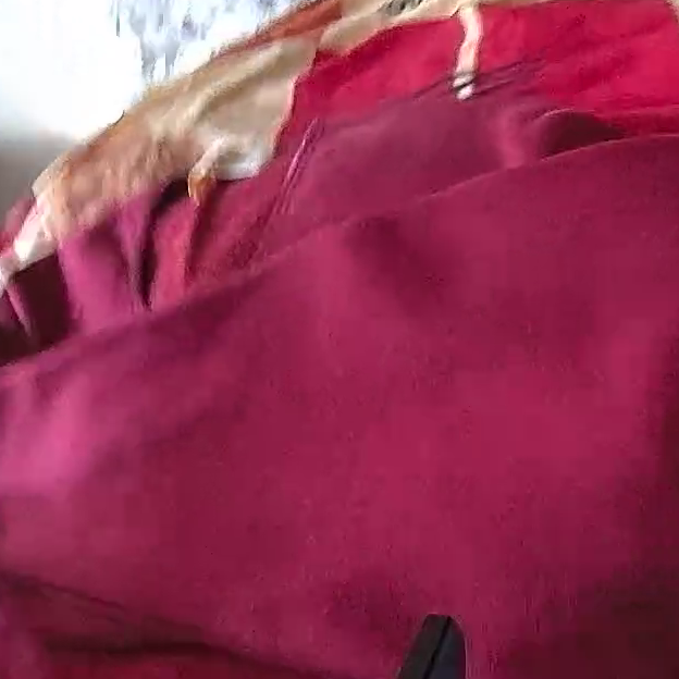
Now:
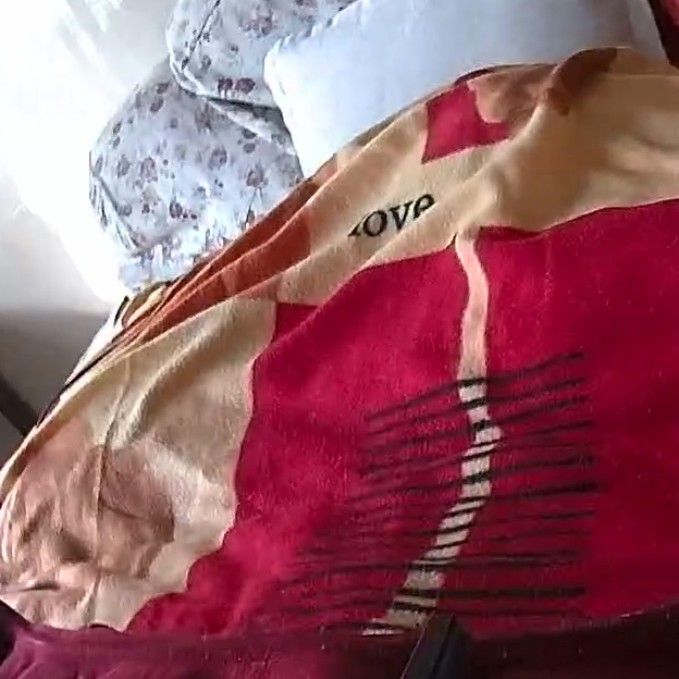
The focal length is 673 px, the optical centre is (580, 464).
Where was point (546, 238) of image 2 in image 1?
[524, 8]
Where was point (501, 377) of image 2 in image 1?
[484, 73]
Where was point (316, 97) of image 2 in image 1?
out of view
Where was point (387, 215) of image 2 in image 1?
[406, 1]
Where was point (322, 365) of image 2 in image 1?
[351, 79]
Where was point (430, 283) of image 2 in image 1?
[439, 31]
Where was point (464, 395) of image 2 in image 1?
[457, 84]
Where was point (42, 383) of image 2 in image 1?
[8, 208]
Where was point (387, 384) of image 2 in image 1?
[402, 84]
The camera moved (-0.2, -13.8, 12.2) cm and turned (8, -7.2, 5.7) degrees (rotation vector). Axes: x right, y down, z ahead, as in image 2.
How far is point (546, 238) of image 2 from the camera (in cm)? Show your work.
Match in image 1: (524, 8)
Lens distortion: too large to triangulate
Depth ≈ 26.6 cm
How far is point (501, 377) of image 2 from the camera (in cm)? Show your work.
Match in image 1: (484, 73)
Lens distortion: too large to triangulate
Depth ≈ 24.6 cm
